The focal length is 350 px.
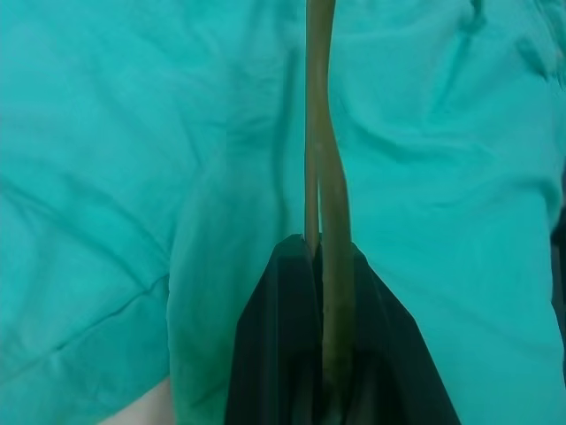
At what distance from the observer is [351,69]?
161mm

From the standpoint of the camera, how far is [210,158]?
0.150 meters

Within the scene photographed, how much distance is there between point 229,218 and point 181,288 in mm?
32

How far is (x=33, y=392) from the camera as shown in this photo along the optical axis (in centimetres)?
11.5

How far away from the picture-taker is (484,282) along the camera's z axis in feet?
0.457

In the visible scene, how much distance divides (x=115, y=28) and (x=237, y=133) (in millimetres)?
98

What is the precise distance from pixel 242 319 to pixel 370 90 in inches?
5.22

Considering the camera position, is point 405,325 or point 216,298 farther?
point 216,298

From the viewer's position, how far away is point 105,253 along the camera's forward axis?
5.29 inches

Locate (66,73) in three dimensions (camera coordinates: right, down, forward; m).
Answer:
(-0.106, -0.070, 0.170)

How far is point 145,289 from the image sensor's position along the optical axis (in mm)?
130

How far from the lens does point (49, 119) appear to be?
158 millimetres

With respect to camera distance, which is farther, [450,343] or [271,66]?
[271,66]

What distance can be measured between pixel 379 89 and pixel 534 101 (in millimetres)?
89

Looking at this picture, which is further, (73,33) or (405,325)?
(73,33)

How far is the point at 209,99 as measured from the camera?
16.4 cm

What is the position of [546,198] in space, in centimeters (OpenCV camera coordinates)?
(12.3, -0.8, 16.0)

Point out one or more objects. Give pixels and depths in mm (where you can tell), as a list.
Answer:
- shorts (133, 133): 156 mm
- wire (319, 106)
